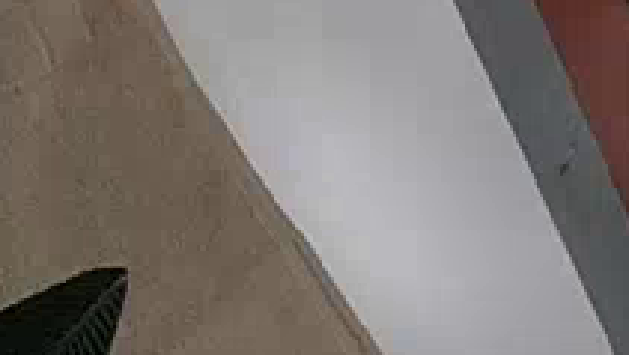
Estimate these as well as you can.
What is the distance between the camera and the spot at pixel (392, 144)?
The depth of the spot at pixel (392, 144) is 46.6 cm.
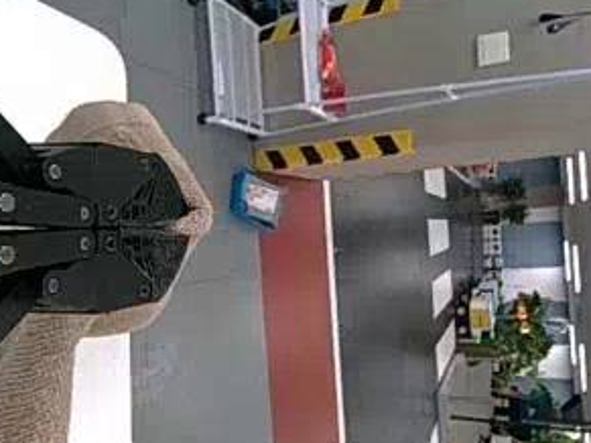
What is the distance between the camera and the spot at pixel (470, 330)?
The depth of the spot at pixel (470, 330) is 825.6 cm.
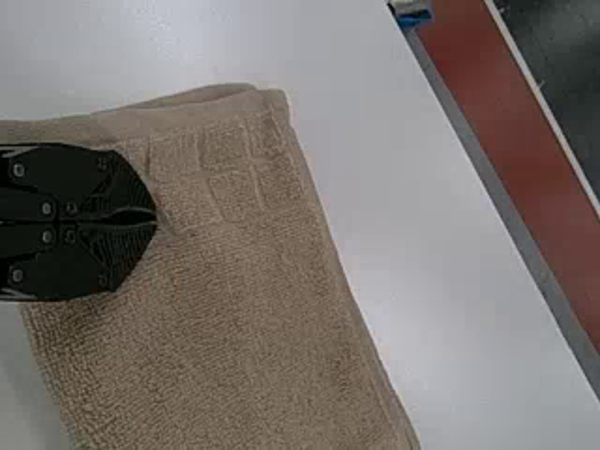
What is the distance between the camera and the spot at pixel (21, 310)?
The depth of the spot at pixel (21, 310) is 30.5 cm.
